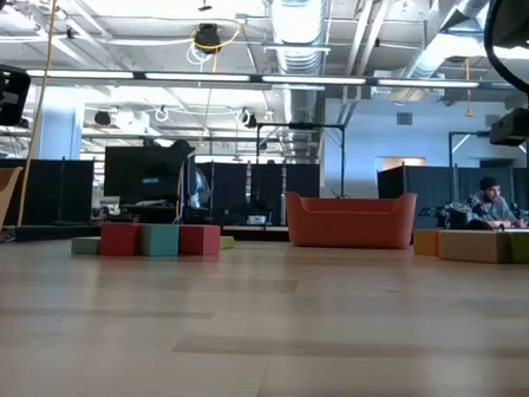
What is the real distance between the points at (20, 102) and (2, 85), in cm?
1.9
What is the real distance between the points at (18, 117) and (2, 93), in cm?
2.4
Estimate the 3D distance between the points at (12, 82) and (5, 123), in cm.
3.9
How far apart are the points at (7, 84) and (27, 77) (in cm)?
2.1
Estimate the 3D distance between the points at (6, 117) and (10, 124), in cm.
0.7
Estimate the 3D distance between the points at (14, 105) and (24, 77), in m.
0.03
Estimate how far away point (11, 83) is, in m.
0.36
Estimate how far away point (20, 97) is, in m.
0.36
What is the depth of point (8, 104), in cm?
36.6
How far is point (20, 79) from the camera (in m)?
0.35
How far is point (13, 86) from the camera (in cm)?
35.4
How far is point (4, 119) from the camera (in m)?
0.36
